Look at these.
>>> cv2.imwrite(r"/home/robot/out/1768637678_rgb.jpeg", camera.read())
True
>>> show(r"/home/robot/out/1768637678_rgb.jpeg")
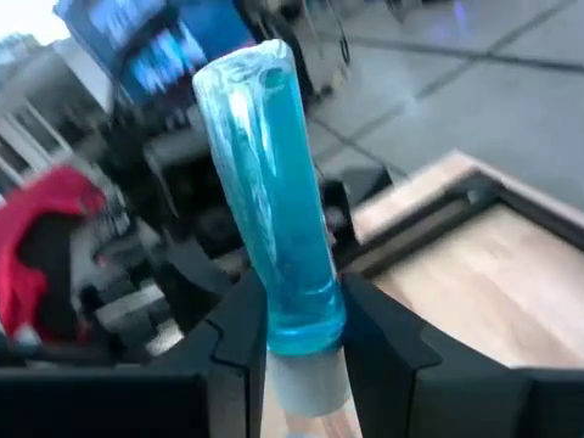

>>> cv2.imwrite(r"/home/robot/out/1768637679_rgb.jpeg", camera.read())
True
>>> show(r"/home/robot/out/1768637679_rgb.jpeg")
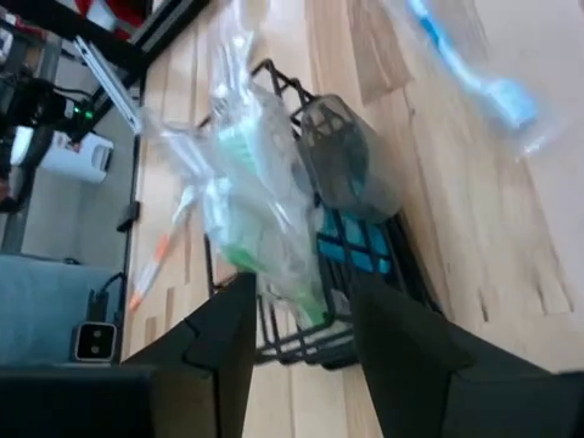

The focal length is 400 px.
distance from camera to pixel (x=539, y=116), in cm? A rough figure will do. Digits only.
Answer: 22
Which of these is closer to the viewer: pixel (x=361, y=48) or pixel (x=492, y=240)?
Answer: pixel (x=492, y=240)
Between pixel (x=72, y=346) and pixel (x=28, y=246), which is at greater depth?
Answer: pixel (x=28, y=246)
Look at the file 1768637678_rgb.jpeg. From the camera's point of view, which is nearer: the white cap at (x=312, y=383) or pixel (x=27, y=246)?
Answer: white cap at (x=312, y=383)
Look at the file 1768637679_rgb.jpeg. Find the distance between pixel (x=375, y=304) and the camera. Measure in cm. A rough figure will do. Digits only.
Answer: 9
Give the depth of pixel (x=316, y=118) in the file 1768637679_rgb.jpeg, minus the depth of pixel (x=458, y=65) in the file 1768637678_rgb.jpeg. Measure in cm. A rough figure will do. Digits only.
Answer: -285
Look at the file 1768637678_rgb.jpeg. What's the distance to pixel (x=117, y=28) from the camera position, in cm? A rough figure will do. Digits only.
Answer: 103
